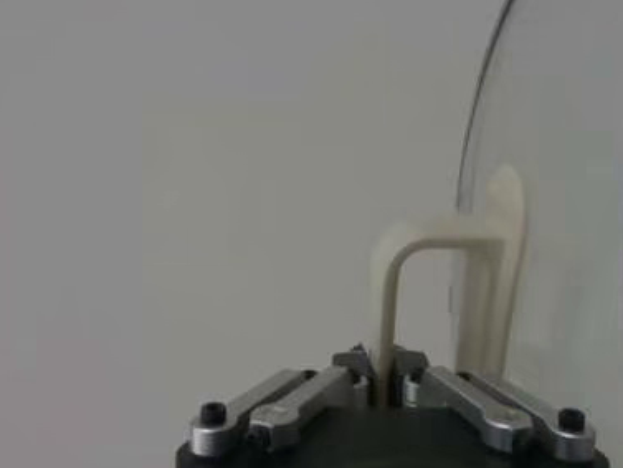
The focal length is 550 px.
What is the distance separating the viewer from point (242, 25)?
52.3 cm

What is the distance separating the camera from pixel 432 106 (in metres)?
0.526

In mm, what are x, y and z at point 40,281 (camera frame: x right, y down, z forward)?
(-291, 51, 612)

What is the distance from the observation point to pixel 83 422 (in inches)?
25.93

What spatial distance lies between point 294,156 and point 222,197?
0.286 feet

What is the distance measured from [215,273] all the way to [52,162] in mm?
199

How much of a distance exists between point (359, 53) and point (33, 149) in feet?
1.120

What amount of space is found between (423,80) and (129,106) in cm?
29.2

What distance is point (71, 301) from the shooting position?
0.616 metres

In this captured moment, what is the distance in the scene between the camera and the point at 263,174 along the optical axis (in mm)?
560

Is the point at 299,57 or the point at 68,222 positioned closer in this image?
the point at 299,57

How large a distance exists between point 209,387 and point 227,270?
0.139m

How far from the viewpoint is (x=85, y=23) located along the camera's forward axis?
1.753 ft

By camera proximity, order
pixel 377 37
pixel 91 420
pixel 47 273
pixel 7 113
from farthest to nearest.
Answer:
pixel 91 420 → pixel 47 273 → pixel 7 113 → pixel 377 37

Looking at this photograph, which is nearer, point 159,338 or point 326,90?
point 326,90

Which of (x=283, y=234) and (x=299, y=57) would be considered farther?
(x=283, y=234)

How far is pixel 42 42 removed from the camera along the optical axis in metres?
0.541

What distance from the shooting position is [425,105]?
52.6cm

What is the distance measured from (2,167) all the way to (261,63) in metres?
0.287

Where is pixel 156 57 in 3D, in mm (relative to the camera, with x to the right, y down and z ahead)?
(-150, -172, 539)

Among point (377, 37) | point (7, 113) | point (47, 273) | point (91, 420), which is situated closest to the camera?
point (377, 37)

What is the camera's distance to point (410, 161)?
545 millimetres

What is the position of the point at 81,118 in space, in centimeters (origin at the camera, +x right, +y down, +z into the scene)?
(-22.8, -11.5, 55.8)
